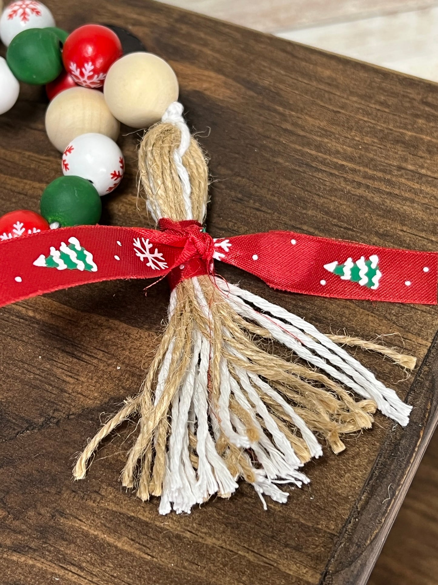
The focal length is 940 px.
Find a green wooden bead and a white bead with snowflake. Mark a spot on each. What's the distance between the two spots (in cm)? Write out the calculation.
Green wooden bead: pixel (71, 202), depth ≈ 23.9 cm
White bead with snowflake: pixel (95, 161), depth ≈ 24.6 cm
Offset across the image ≈ 1.2 cm
Depth offset = 24.6 - 23.9 = 0.7 cm
Total distance = √(offset across the image² + depth offset²) = √(1.2² + 0.7²) = 1.4 cm
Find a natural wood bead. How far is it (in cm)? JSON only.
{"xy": [140, 89], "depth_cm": 25.0}
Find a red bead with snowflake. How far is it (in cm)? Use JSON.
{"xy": [91, 54], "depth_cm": 25.8}
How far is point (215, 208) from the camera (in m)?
0.253
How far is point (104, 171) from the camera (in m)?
0.247
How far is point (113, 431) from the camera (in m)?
0.223
